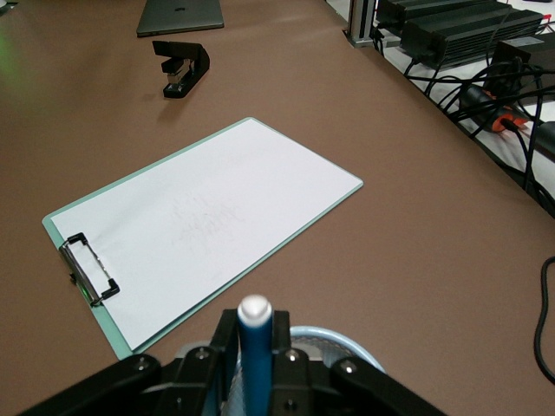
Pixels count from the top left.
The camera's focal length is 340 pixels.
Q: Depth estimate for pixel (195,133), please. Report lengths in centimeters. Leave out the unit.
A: 49.8
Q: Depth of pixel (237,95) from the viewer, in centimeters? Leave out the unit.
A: 57.6
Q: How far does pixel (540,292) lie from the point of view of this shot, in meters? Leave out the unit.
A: 0.295
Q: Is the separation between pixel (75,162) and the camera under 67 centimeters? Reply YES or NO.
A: YES.
